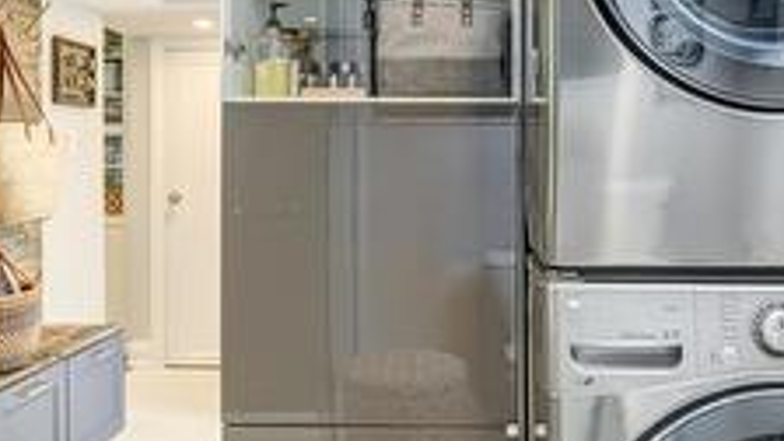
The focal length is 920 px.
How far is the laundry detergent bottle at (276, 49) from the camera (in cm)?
201.8
